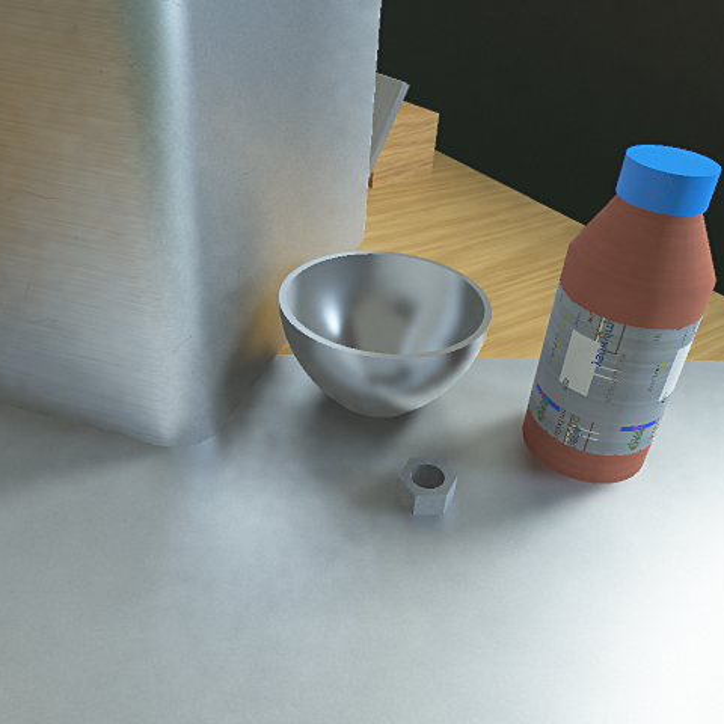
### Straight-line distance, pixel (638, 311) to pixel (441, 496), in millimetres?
93 mm.

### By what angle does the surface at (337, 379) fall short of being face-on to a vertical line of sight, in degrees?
71 deg.

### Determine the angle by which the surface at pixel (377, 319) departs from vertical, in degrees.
32 deg.

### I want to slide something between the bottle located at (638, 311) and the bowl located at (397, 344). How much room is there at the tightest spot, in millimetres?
22 mm.

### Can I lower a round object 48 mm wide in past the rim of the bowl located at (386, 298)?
Yes.

